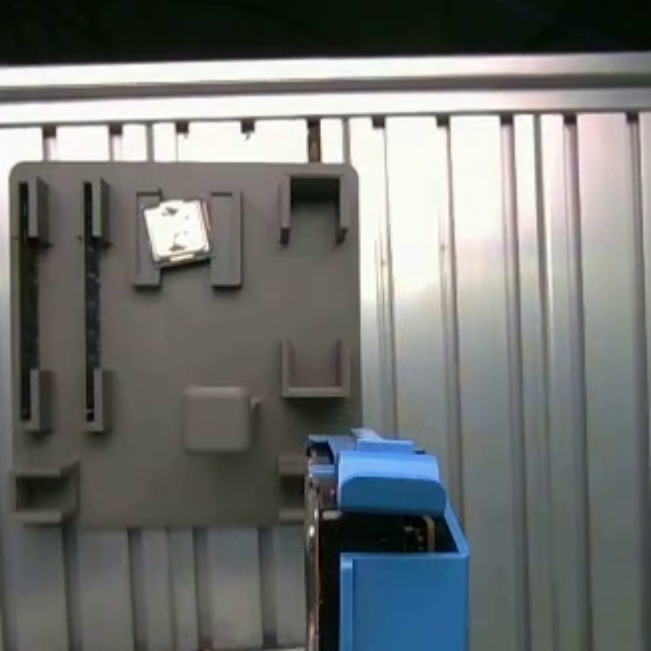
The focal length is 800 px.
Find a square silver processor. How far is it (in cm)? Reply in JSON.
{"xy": [179, 221], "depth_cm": 46.0}
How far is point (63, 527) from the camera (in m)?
0.48
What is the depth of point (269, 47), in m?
1.31
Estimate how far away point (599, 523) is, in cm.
49.9
